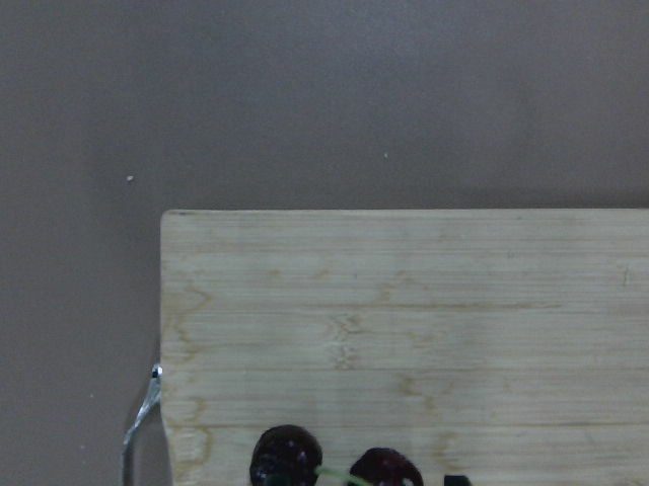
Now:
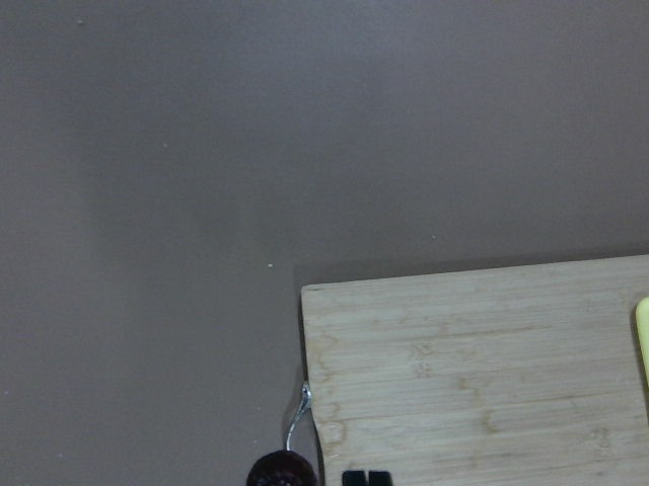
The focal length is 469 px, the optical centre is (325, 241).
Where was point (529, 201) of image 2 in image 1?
[539, 110]
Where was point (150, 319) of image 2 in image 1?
out of view
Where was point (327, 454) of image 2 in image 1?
[178, 478]
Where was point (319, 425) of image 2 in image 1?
[170, 431]
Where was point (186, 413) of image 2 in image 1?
out of view
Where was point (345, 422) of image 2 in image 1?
[211, 430]
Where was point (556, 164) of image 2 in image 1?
[585, 55]
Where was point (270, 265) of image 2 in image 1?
[126, 176]
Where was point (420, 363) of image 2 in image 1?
[341, 347]
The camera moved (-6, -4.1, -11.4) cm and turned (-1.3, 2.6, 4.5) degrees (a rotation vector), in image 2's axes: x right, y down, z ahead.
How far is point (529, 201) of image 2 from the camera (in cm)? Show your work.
Match in image 1: (539, 110)
Lens distortion: small
With the camera's turn undone = (539, 110) rotated by (1.3, -2.6, -4.5) degrees = (504, 86)
Shift in y = 86 - 201 = -115 px
Pixels from centre = 86 - 241 = -155 px
Depth = (focal length · move down - pixels from centre · move ahead) / shift = (469 · (-4.1) - (-155) · (-11.4)) / (-115) = (-1922.9 - 1767) / (-115) = -3689.9 / (-115) = 32.1 cm
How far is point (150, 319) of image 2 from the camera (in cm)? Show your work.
Match in image 1: out of view, so can't triangulate
Depth by eye ≈ 30.7 cm
